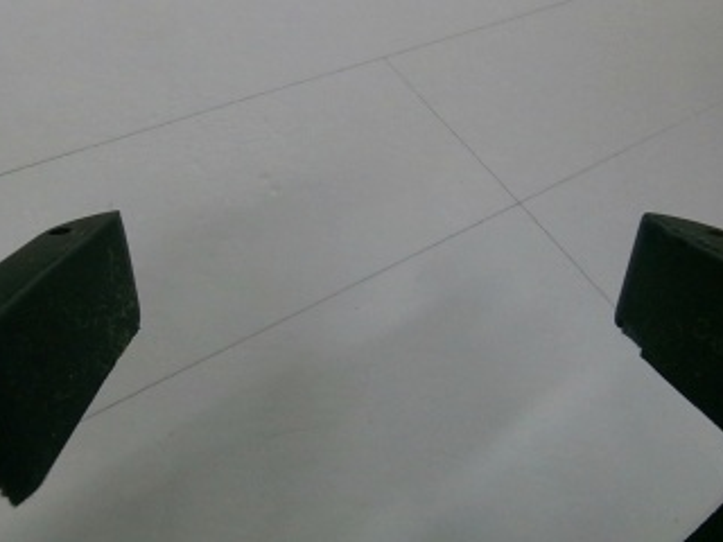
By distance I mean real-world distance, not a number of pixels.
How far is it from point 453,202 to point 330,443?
0.10 m

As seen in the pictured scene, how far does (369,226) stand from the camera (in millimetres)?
173

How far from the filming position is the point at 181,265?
0.15 meters

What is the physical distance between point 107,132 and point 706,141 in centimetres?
25.2

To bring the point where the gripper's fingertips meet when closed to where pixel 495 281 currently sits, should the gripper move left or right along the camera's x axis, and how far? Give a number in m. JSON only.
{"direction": "right", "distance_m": 0.044}

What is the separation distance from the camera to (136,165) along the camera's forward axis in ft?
0.56

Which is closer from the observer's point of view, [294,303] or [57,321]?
[57,321]

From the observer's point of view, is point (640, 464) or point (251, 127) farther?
point (251, 127)

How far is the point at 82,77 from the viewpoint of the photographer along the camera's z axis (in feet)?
0.62

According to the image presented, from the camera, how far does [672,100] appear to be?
0.23 meters

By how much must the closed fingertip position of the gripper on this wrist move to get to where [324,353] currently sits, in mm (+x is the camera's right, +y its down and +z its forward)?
(-13, 29, 39)

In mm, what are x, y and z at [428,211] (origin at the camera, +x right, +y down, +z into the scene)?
(24, -22, 180)

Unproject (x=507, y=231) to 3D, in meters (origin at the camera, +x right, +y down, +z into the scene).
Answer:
(0.053, -0.014, 0.181)

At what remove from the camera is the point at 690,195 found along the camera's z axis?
20.4 cm

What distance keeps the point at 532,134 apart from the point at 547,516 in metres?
0.15

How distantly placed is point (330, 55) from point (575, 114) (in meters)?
0.11

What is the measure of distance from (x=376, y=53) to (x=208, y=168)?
0.10 m

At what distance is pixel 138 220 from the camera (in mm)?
161

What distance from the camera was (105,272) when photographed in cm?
7.8

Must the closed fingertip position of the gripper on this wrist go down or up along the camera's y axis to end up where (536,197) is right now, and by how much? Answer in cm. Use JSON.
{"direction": "up", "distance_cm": 2.4}

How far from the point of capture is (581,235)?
0.18 metres

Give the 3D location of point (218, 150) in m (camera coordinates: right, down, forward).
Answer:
(-0.054, -0.045, 0.181)

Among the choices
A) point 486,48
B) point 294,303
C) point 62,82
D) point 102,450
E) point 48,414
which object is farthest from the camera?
point 486,48

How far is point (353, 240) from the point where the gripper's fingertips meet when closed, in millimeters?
62

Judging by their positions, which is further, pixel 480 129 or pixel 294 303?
pixel 480 129

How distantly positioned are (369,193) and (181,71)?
0.316 feet

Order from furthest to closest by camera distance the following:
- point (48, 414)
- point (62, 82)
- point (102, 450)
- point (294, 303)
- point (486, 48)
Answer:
point (486, 48), point (62, 82), point (294, 303), point (102, 450), point (48, 414)
